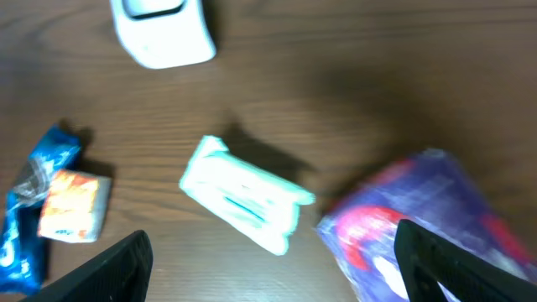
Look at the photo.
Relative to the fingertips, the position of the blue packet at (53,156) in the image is higher.
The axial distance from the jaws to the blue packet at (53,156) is 200 mm.
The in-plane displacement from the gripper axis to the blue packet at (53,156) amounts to 241 mm to the left and 62 mm down.
